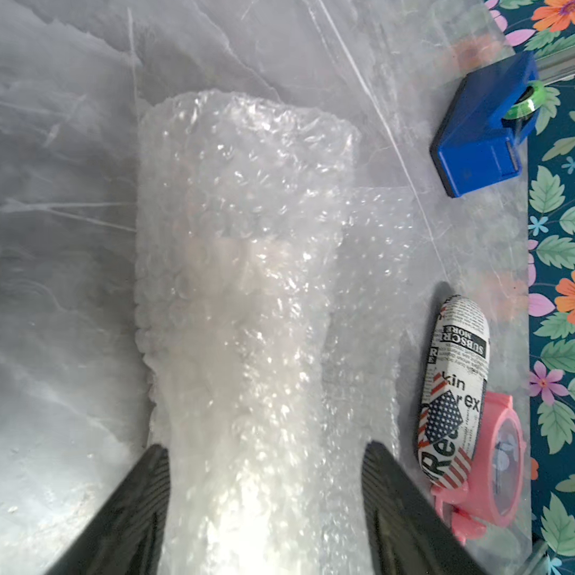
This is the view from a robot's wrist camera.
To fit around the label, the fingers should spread 5.3 centimeters.
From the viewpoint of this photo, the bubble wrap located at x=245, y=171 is 13.8 centimeters away.
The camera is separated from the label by 31.9 centimeters.
